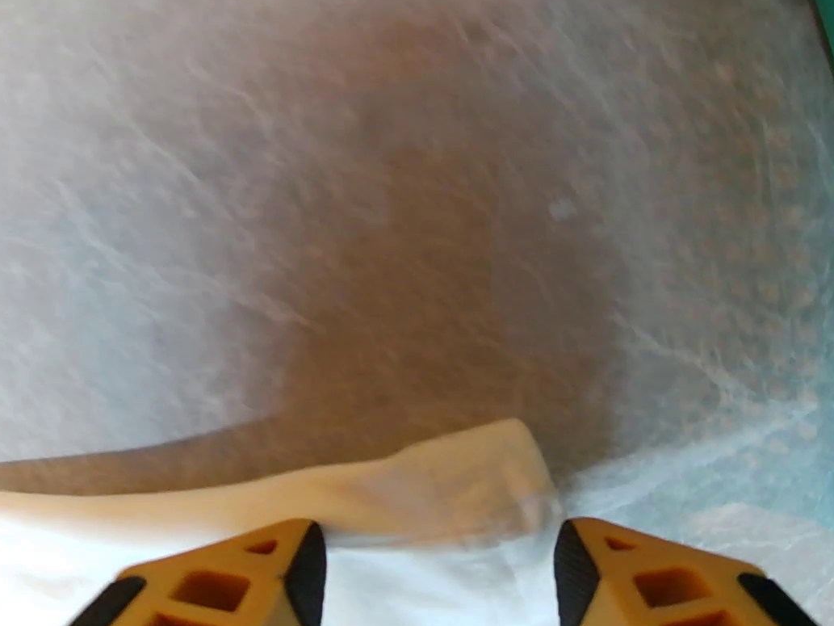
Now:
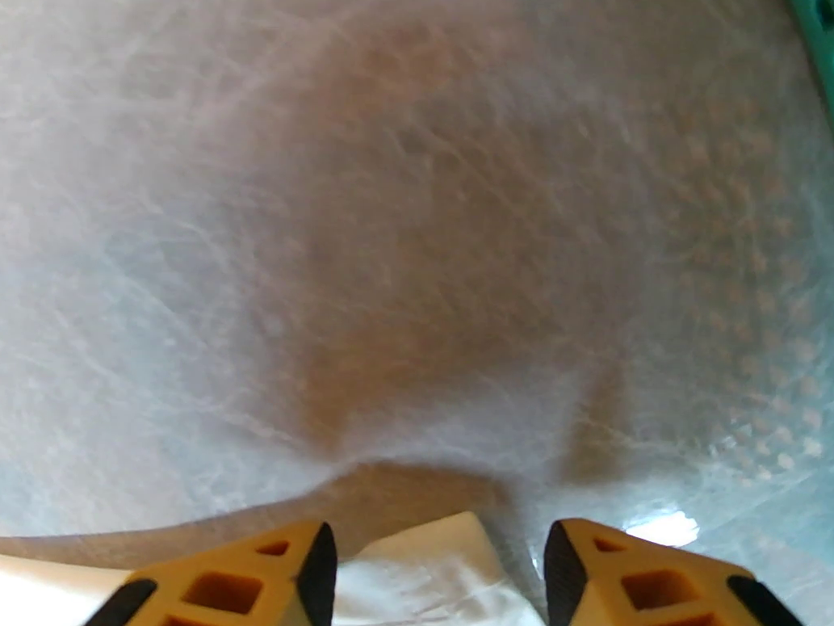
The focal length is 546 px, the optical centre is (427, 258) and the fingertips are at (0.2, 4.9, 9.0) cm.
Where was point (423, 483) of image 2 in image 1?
[448, 380]
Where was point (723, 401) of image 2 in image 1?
[742, 314]
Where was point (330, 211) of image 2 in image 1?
[387, 84]
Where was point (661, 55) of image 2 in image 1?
out of view
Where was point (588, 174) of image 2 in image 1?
[630, 80]
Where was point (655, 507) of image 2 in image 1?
[676, 424]
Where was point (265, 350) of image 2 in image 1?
[298, 222]
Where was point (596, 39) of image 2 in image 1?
out of view
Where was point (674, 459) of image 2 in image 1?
[696, 371]
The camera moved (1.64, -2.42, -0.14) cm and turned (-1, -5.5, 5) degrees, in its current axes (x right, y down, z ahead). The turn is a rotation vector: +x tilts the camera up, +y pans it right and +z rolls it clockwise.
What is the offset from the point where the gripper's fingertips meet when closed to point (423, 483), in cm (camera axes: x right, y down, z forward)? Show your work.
Same point in image 1: (448, 380)
Lens distortion: too large to triangulate
Depth ≈ 10.1 cm
Right of the camera ≈ -0.1 cm
Down from the camera ≈ 4.4 cm
Offset = (right, down, depth) - fingertips = (-0.1, 4.4, 10.1) - (0.2, 4.9, 9.0) = (-0.3, -0.5, 1.1) cm
Between the fingers? maybe
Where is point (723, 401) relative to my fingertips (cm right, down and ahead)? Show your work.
Same point in image 1: (742, 314)
Lens distortion: too large to triangulate
Depth ≈ 9.3 cm
Right of the camera ≈ 5.9 cm
Down from the camera ≈ 2.8 cm
Offset = (right, down, depth) - fingertips = (5.9, 2.8, 9.3) - (0.2, 4.9, 9.0) = (5.7, -2.1, 0.3) cm
Between the fingers? no
